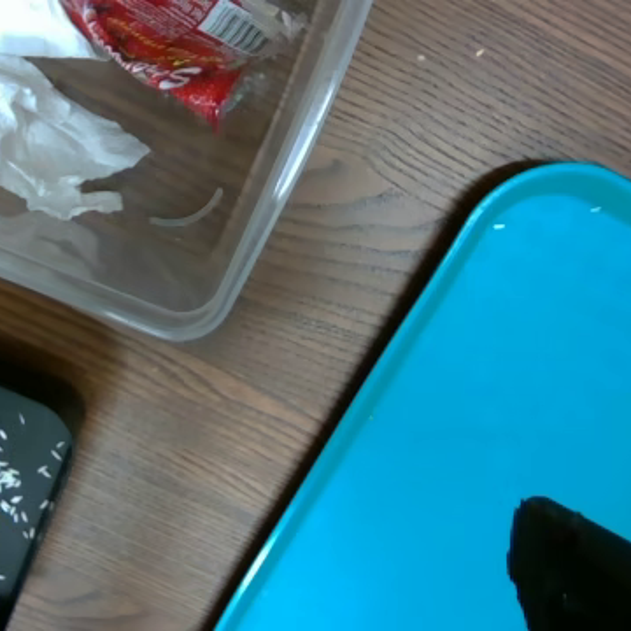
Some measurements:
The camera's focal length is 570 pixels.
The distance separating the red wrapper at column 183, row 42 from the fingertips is 19 centimetres.
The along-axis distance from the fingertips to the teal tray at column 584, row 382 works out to 18 centimetres.
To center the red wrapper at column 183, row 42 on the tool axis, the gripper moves 2 centimetres left and 7 centimetres up.
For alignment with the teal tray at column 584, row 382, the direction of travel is right.
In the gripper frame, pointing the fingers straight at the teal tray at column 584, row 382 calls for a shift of 18 centimetres right and 9 centimetres down.
